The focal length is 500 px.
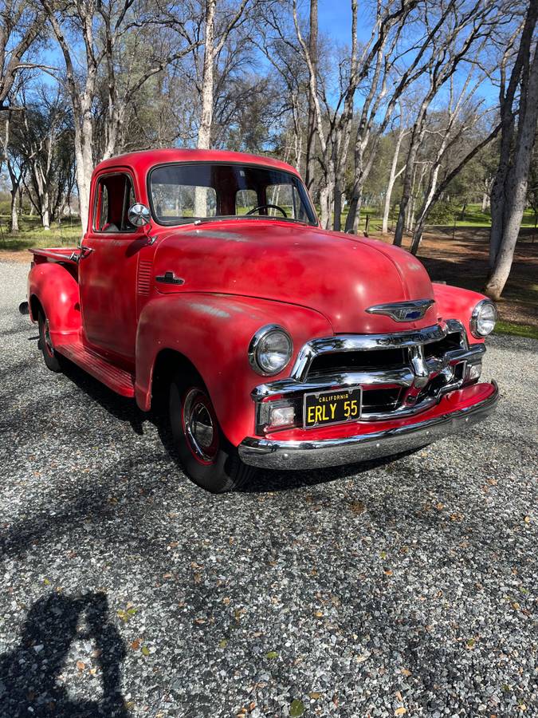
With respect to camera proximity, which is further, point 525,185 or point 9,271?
point 9,271

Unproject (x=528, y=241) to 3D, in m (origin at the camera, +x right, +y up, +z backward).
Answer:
(15.11, 6.84, -28.94)

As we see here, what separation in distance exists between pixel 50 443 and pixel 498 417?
3913mm

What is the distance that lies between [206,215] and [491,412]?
2542 mm

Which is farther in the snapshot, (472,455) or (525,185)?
(525,185)

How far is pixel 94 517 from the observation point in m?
2.89

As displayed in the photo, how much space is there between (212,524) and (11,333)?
18.9 feet

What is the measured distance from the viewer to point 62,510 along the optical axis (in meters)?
2.96

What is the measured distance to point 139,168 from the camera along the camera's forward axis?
12.4 ft

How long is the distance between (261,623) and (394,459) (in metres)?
1.86

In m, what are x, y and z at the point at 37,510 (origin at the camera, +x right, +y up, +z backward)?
(-1.37, -0.90, -2.95)

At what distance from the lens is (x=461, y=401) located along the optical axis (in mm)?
3252

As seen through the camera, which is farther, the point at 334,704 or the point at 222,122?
the point at 222,122

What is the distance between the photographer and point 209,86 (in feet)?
43.4

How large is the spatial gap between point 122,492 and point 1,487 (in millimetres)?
790

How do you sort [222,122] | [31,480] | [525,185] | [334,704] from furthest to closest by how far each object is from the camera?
[222,122], [525,185], [31,480], [334,704]

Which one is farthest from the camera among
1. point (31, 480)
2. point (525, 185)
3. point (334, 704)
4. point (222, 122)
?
point (222, 122)

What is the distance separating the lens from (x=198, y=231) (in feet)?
11.6

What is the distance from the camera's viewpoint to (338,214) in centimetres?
1922

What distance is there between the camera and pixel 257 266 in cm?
294

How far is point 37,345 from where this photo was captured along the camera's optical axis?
6637mm

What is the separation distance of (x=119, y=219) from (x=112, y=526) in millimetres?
2539

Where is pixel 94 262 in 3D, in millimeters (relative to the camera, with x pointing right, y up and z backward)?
(-1516, 841, -4320)
